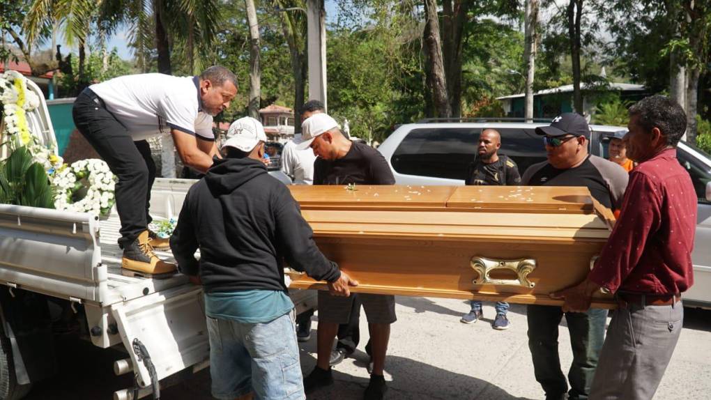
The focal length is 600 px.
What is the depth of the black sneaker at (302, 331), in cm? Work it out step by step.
Edge pixels: (303, 322), (303, 341)
Actual size across the line of sight ≈ 15.2 cm
Apparent size = 341 - 322 = 19 px
Distance from the camera = focal length * actual size / apparent size = 600 * 15.2 / 19 = 480.0 cm
